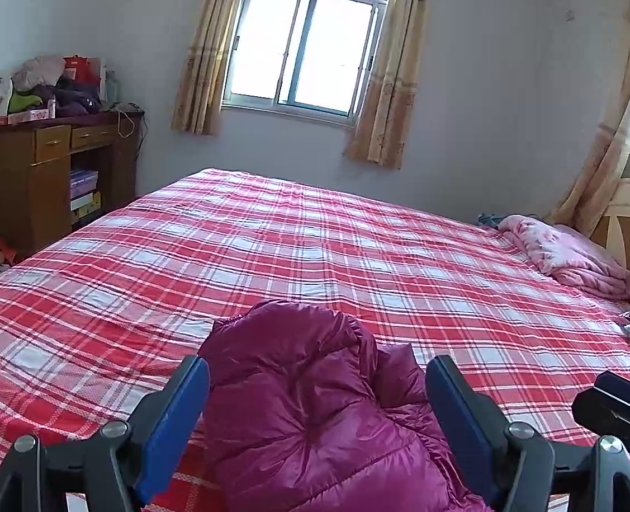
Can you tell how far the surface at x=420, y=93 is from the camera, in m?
around 1.931 metres
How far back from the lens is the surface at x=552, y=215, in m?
around 1.464 metres
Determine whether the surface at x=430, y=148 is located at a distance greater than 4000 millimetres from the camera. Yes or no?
no
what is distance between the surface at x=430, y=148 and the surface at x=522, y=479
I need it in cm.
around 222.8 centimetres
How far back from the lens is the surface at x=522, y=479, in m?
around 0.055 metres
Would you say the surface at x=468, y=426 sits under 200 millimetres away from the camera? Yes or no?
yes
